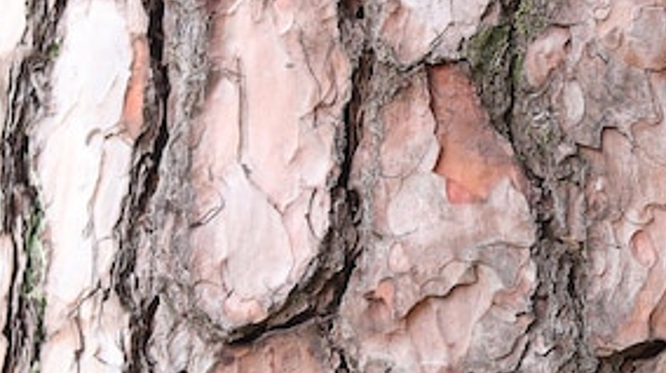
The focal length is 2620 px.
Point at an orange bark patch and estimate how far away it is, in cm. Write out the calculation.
Position in the image: (465, 139)
Endpoints: (444, 66), (484, 200)
Span in the image = sqrt((484 - 444)^2 + (200 - 66)^2) = 140 px
Actual span ≈ 4.8 cm
Distance = focal length * actual span / span in the image = 2620 * 4.8 / 140 = 89.8 cm
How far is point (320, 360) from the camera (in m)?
0.91
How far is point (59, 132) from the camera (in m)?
0.97
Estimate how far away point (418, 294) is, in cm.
89.4
